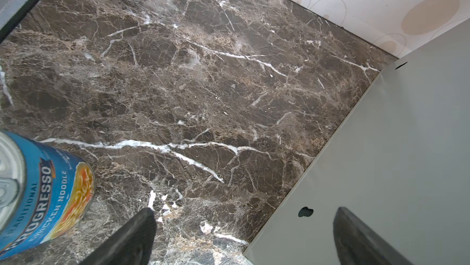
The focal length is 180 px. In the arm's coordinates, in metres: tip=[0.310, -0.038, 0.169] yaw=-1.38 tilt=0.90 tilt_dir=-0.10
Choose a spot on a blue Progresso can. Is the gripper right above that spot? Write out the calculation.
Blue Progresso can: at (44, 192)
Spot straight below the gripper: (198, 205)
Gap right in the picture ≈ -0.119 m
Gap up in the picture ≈ 0.015 m
Picture right, in the arm's axes = (cos(yaw), sin(yaw)) = (cos(-1.38), sin(-1.38)) = (0.190, -0.982)
Picture up, in the arm's axes = (-sin(yaw), cos(yaw)) = (0.982, 0.190)
Move = gap right × picture right + gap up × picture up = -0.119 × (0.190, -0.982) + 0.015 × (0.982, 0.190) = (-0.008, 0.120) m
New position = tip + move = (0.310, -0.038) + (-0.008, 0.120) = (0.302, 0.082) m
Length of the move = √((-0.008)² + 0.120²) = 0.120 m
Lined up (within 0.02 m)? 0.120 ≥ 0.02, so no
